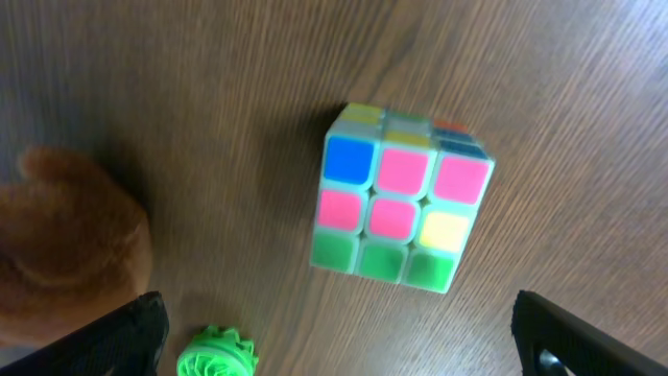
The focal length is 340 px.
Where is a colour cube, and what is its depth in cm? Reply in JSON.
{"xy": [407, 165], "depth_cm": 11.3}
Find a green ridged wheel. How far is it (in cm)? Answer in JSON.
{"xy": [219, 355], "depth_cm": 22.0}
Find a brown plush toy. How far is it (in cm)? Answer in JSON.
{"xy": [75, 238], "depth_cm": 15.8}
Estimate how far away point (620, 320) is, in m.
0.189
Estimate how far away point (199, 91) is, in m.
0.174
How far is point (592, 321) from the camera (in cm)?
19.3
